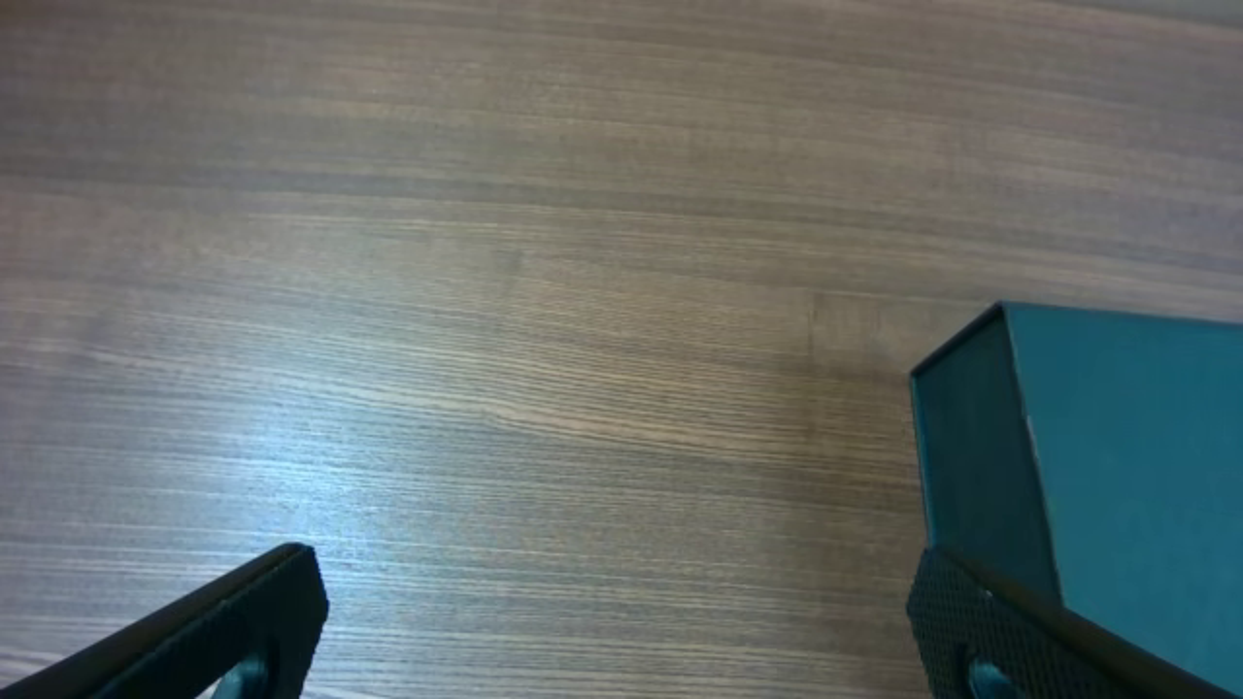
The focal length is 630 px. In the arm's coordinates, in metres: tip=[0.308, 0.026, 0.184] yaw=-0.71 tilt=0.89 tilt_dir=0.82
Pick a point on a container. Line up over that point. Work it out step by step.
Container: at (1108, 476)
Spot straight below the gripper: (592, 617)
Gap right in the image ≈ 0.188 m
Gap up in the image ≈ 0.048 m
Image right, in the arm's axes = (cos(yaw), sin(yaw)) = (cos(-0.71), sin(-0.71)) = (0.758, -0.652)
Image up, in the arm's axes = (-sin(yaw), cos(yaw)) = (0.652, 0.758)
Move = gap right × image right + gap up × image up = 0.188 × (0.758, -0.652) + 0.048 × (0.652, 0.758) = (0.174, -0.086) m
New position = tip + move = (0.308, 0.026) + (0.174, -0.086) = (0.482, -0.060) m
Distance to move = √(0.174² + (-0.086)²) = 0.194 m
Lined up to begin with (within 0.02 m)? 0.194 ≥ 0.02, so no
